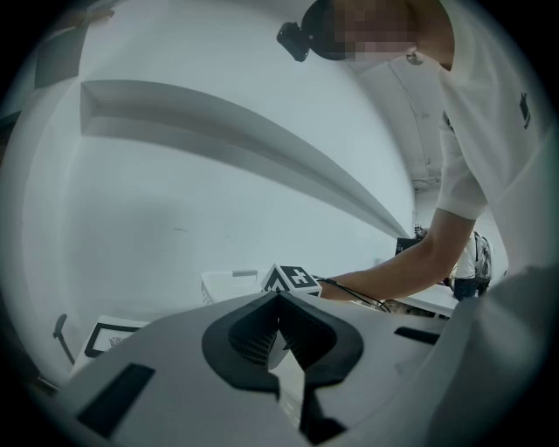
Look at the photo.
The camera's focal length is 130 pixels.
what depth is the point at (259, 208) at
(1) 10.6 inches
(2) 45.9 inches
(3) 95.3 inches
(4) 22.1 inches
(4) 22.1 inches
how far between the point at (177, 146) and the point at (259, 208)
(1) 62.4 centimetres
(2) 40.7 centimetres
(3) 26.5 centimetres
(2) 40.7 centimetres
